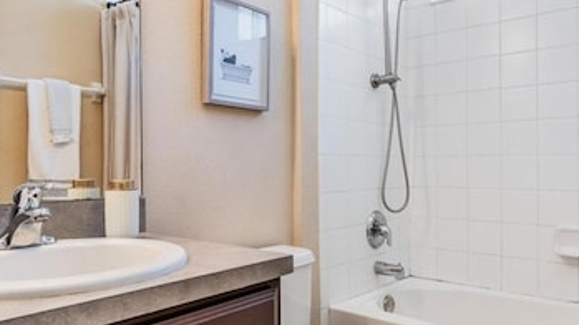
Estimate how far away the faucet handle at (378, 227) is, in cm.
226.2
